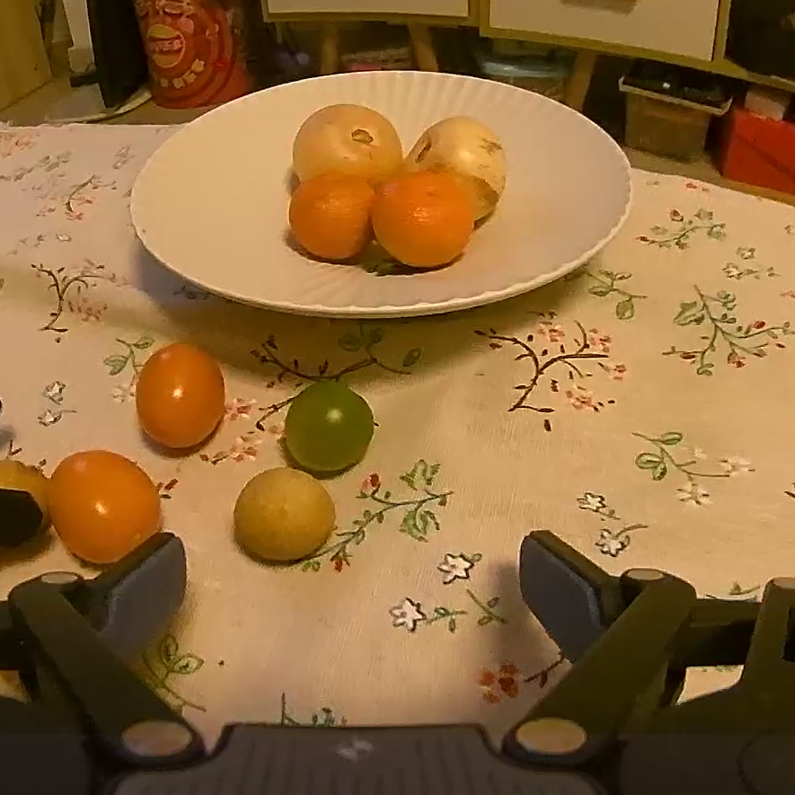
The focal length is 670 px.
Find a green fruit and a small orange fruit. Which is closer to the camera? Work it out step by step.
Green fruit: at (330, 420), depth ≈ 19.9 cm
Small orange fruit: at (425, 209), depth ≈ 23.7 cm
Depths: 19.9 < 23.7
Answer: green fruit
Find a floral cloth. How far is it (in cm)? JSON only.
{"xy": [759, 388], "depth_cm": 20.7}
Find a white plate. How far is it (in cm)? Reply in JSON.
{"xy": [210, 198], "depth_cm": 28.4}
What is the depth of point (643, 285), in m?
0.26
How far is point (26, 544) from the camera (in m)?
0.19
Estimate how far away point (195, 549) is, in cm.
19.1
